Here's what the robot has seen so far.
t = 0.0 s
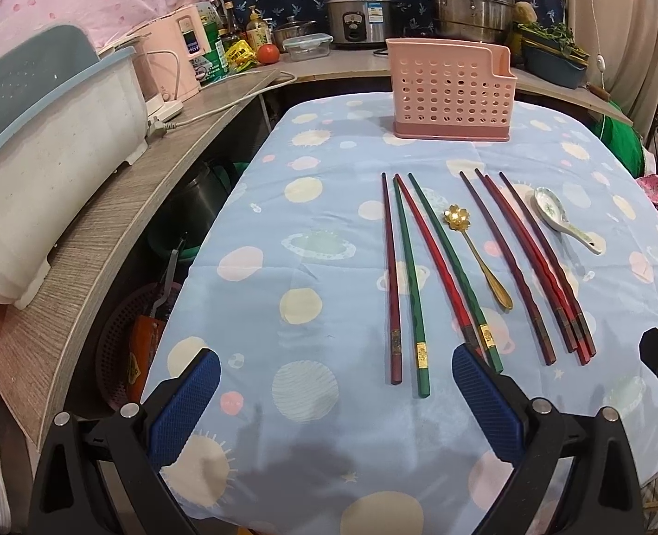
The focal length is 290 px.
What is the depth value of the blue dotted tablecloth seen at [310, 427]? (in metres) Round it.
0.17 metres.
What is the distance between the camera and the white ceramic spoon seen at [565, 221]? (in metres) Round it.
0.23 metres.
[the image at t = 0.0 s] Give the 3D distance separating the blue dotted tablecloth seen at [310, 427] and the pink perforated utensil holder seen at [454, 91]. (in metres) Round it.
0.41 metres.
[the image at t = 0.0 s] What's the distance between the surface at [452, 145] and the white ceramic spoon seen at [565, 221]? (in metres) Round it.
0.19 metres.
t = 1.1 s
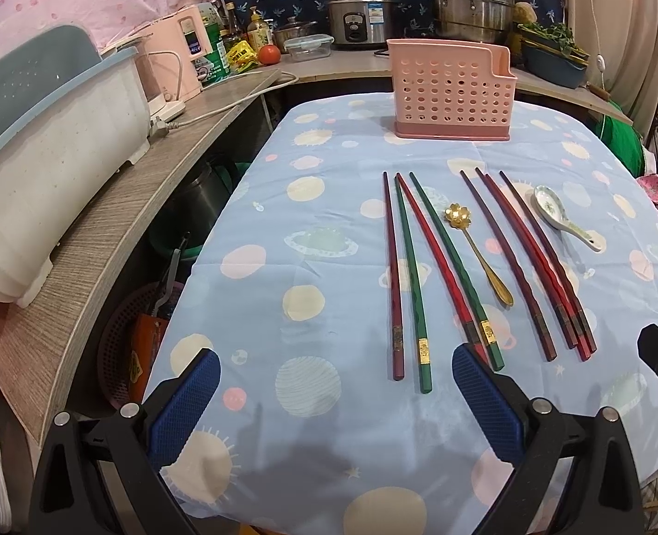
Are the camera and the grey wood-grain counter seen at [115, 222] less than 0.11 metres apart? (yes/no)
No.
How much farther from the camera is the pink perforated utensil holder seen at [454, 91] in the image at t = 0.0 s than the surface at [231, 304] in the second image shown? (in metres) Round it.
0.06 metres.
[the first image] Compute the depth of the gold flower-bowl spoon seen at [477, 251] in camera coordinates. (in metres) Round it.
0.24 metres.
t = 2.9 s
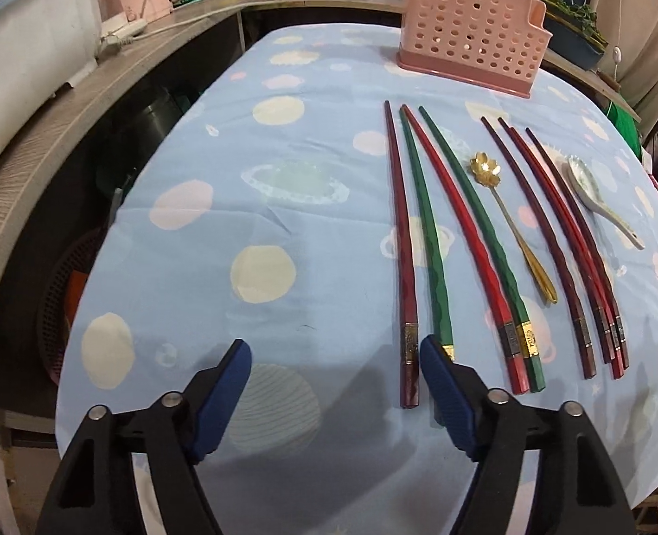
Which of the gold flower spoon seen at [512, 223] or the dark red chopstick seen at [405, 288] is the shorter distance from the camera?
The dark red chopstick.
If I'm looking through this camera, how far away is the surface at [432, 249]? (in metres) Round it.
0.15 metres.
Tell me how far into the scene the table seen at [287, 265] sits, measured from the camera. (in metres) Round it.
0.15 metres.
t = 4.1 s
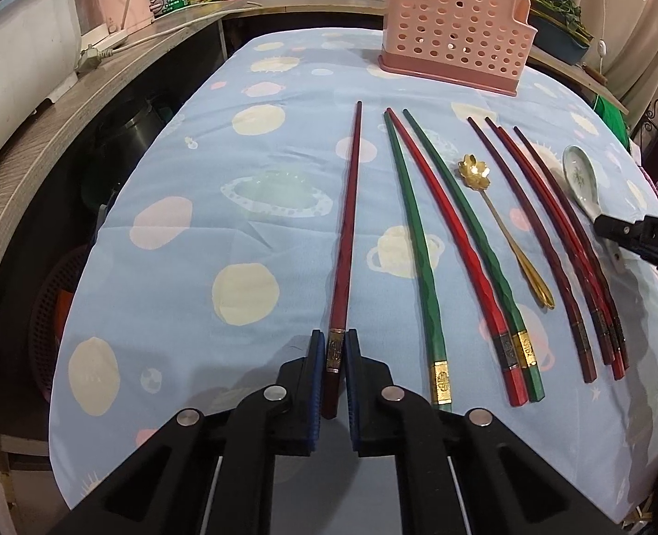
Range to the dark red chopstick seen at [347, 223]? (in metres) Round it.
0.16 metres.
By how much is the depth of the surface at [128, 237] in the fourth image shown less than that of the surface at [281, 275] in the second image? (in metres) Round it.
0.10 metres.
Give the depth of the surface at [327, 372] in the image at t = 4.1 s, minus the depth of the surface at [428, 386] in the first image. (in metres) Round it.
-0.06 metres.
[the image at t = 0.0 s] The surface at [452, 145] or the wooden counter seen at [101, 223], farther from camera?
The surface at [452, 145].
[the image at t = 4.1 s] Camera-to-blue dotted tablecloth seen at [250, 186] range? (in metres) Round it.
0.17 metres.
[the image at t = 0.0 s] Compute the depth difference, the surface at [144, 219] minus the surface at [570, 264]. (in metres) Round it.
0.05 metres.
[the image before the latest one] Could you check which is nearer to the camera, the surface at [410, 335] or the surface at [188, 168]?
The surface at [410, 335].
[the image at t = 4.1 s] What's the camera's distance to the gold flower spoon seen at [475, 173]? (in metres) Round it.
0.17 metres.
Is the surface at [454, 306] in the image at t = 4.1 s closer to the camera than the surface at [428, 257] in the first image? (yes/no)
Yes.
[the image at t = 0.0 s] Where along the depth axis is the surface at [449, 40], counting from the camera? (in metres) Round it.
0.29 metres.
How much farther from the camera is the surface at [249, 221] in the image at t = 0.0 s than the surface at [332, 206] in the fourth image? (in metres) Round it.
0.14 metres.
